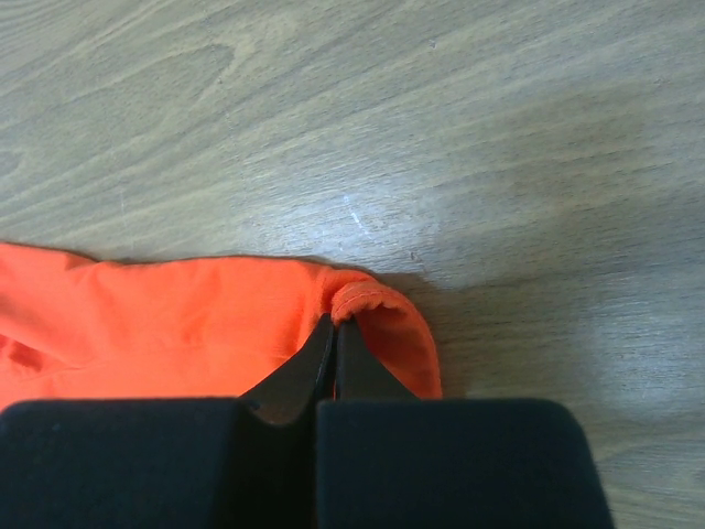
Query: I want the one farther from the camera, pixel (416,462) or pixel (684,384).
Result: pixel (684,384)
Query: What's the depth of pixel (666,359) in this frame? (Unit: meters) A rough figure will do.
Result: 0.12 m
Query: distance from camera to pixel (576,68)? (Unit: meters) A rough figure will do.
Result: 0.12 m
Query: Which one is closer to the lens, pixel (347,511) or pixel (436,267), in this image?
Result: pixel (347,511)
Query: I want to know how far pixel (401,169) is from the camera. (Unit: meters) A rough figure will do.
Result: 0.14 m
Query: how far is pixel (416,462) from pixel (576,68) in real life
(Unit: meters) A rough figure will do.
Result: 0.12 m
